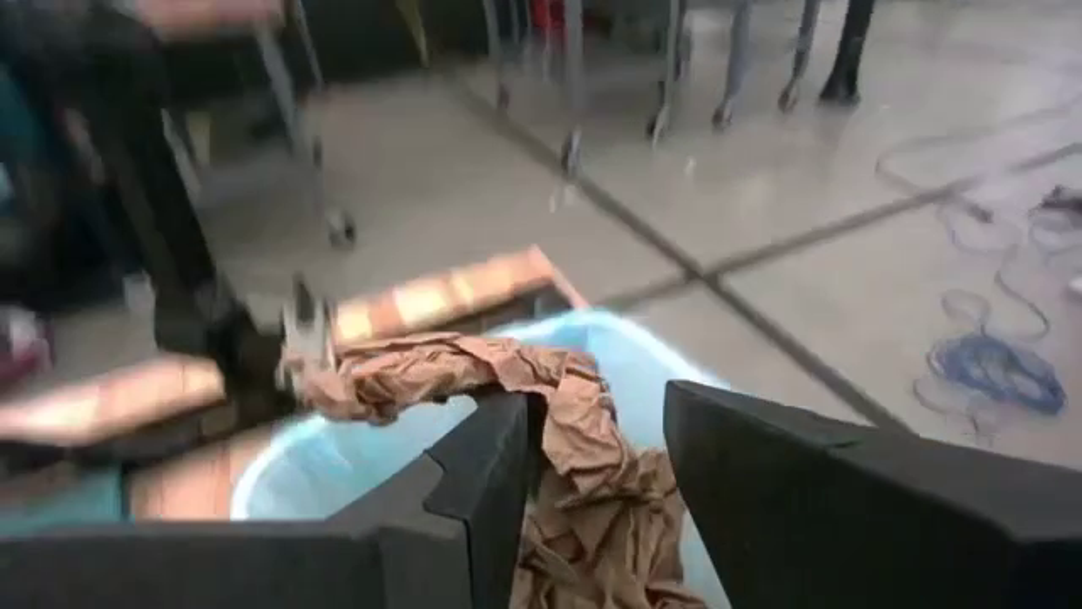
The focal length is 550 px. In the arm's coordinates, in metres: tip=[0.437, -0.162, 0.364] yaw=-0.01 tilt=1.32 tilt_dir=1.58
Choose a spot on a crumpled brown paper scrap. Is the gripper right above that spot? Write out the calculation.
Crumpled brown paper scrap: at (575, 423)
Going straight down, the gripper lands at: (597, 412)
Gap right in the picture ~ -0.004 m
Gap up in the picture ~ -0.004 m
Picture right, in the arm's axes = (cos(yaw), sin(yaw)) = (cos(-0.01), sin(-0.01)) = (1.000, -0.010)
Picture up, in the arm's axes = (-sin(yaw), cos(yaw)) = (0.010, 1.000)
Move = gap right * picture right + gap up * picture up = -0.004 * (1.000, -0.010) + (-0.004) * (0.010, 1.000) = (-0.004, -0.004) m
New position = tip + move = (0.437, -0.162) + (-0.004, -0.004) = (0.433, -0.166) m
Length of the move = sqrt((-0.004)**2 + (-0.004)**2) = 0.006 m
Lined up (within 0.02 m)? 0.006 < 0.02, so yes
